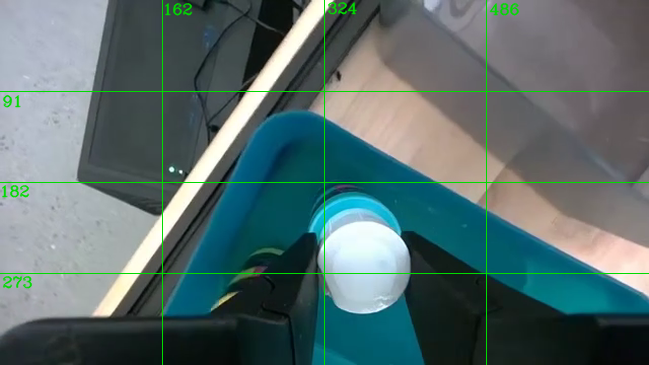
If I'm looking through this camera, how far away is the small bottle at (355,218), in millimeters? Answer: 95 mm.
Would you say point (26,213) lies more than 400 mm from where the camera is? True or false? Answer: true
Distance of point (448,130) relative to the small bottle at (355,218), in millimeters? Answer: About 119 mm apart.
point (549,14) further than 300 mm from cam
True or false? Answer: false
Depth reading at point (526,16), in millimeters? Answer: Maybe 181 mm.
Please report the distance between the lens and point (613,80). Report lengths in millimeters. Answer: The depth is 186 mm.
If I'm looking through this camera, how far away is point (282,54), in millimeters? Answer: Approximately 171 mm.
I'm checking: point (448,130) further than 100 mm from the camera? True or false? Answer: true
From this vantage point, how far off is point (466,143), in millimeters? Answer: 189 mm or so.
